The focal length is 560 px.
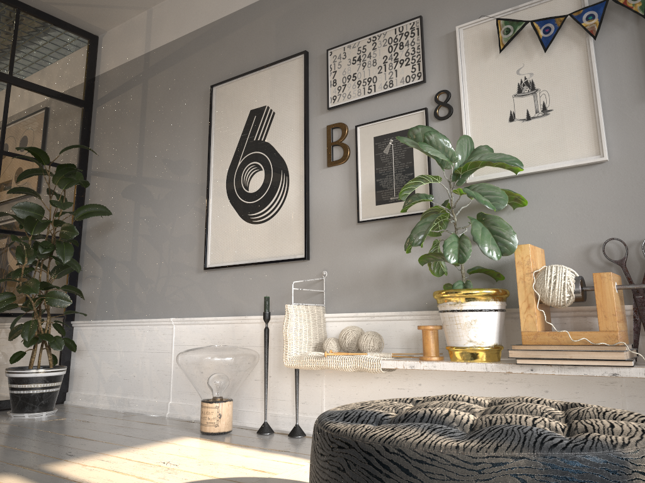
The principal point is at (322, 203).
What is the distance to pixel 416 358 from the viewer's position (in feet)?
7.86

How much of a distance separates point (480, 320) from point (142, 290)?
2.53 meters

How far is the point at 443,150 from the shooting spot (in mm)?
2154

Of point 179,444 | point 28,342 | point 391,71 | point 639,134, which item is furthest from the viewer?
point 28,342

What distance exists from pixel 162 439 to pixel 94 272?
190 centimetres

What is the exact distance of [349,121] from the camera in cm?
303

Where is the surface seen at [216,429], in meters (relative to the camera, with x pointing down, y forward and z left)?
(1.14, 2.80, 0.53)

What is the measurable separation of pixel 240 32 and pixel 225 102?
0.49 meters

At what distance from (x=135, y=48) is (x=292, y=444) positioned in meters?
3.28

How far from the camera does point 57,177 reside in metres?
3.76

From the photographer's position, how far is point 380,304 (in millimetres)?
2726

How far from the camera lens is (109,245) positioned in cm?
417

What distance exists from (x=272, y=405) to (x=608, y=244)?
1.87m

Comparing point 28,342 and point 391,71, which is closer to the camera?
point 391,71

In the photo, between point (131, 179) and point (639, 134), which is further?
point (131, 179)

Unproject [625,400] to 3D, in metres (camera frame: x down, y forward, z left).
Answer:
(0.72, 2.05, -1.11)

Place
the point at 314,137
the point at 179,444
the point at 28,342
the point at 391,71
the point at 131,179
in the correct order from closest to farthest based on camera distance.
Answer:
the point at 179,444 → the point at 391,71 → the point at 314,137 → the point at 28,342 → the point at 131,179

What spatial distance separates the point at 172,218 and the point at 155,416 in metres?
1.27

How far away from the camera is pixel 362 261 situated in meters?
2.83

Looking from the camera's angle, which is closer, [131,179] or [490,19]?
[490,19]

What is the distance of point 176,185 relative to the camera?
382cm

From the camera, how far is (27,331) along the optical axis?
344 centimetres

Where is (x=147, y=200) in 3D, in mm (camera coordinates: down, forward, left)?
(-23, 3987, 1255)
